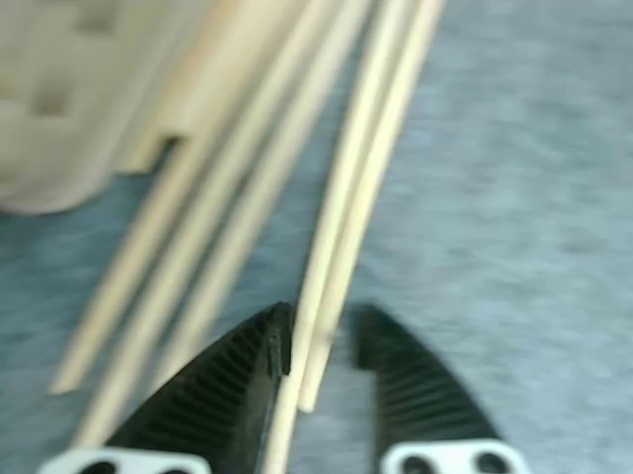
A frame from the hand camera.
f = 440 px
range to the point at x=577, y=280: 5 inches.
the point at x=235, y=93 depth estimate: 5 inches.
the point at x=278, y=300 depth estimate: 5 inches.
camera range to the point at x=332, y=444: 5 inches.
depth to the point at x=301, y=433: 5 inches.
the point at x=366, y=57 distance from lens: 5 inches.
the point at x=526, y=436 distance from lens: 5 inches.
